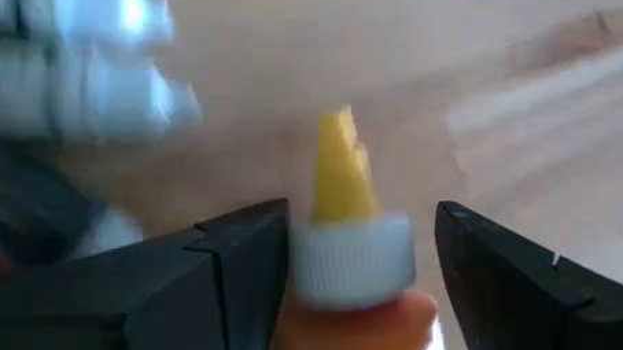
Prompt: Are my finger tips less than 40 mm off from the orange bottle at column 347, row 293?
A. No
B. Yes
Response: B

